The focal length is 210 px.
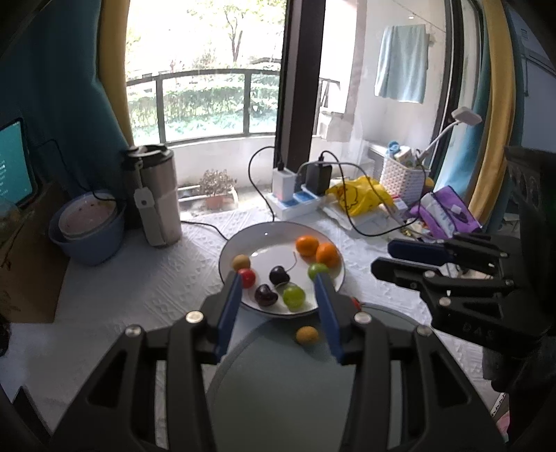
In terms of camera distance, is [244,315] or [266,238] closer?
[244,315]

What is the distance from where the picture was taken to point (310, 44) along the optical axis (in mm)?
330

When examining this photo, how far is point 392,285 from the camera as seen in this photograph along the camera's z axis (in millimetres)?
294

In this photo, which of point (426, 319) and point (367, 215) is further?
point (367, 215)

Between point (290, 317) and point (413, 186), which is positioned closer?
point (290, 317)

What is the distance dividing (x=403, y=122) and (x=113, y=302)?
75.62 inches

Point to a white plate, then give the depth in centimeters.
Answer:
(263, 240), 34.8 centimeters

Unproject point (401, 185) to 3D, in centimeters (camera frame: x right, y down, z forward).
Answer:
(29.5, -9.1, 43.3)

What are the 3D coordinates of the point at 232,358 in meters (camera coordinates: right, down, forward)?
(-0.049, 0.148, 0.199)

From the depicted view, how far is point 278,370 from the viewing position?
0.628 ft

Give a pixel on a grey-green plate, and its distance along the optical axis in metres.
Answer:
(288, 382), 0.179 metres

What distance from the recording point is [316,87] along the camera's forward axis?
39.9 cm

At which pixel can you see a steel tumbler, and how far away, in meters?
(156, 195), 0.268 meters

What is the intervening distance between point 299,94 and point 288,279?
0.38 metres

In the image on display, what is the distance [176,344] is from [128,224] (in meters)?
0.38

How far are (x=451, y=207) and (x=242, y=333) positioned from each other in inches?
21.83

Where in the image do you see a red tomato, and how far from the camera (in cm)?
[248, 277], 26.6 cm

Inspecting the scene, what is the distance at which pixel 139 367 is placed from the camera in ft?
0.17

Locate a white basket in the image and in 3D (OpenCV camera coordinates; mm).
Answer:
[405,177], at (297, -107, 416)

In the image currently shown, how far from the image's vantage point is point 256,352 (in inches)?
8.21

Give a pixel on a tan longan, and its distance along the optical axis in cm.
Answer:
[241,261], 28.7 cm

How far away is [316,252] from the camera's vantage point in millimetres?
306

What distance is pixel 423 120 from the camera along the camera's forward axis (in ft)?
3.75
